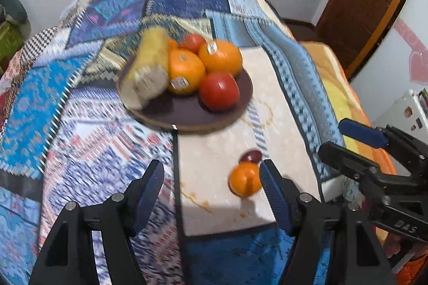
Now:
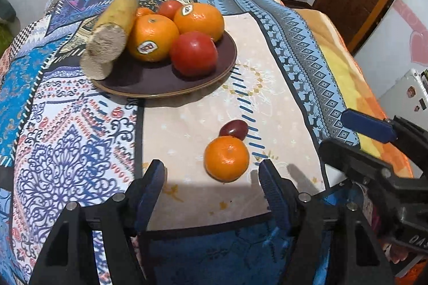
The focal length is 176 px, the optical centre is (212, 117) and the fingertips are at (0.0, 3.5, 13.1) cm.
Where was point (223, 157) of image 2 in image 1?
[245, 179]
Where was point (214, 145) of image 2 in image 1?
[236, 169]
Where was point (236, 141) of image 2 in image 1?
[252, 165]
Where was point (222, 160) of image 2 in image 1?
[244, 181]
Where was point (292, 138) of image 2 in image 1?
[296, 163]
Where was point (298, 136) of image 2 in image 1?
[301, 162]
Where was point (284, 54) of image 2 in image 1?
[291, 89]
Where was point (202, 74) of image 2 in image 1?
[225, 109]
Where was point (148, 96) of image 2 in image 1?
[182, 127]
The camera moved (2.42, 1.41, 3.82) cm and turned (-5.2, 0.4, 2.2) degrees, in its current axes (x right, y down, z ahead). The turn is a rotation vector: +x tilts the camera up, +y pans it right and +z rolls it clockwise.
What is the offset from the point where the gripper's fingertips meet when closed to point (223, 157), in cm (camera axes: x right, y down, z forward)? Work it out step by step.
In image 1: (245, 179)
Lens distortion: too large to triangulate
Estimated depth ≈ 12.3 cm
Right of the camera = (x - centre x) · depth / focal length = (223 - 212) · 12.3 / 176 = 0.8 cm
Down from the camera = (y - centre y) · depth / focal length = (157 - 117) · 12.3 / 176 = 2.8 cm
Offset = (right, down, depth) - fingertips = (0.8, 2.8, 12.3) - (0.0, 3.5, 13.1) = (0.8, -0.7, -0.8) cm
If I closed now, would that point be between the fingertips? yes
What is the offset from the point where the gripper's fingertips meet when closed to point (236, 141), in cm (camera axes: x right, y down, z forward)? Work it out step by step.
In image 1: (252, 165)
Lens distortion: too large to triangulate
Estimated depth ≈ 13.3 cm
Right of the camera = (x - centre x) · depth / focal length = (236 - 212) · 13.3 / 176 = 1.8 cm
Down from the camera = (y - centre y) · depth / focal length = (141 - 117) · 13.3 / 176 = 1.8 cm
Offset = (right, down, depth) - fingertips = (1.8, 1.8, 13.3) - (0.0, 3.5, 13.1) = (1.8, -1.7, 0.2) cm
If I closed now, would that point be between the fingertips? maybe
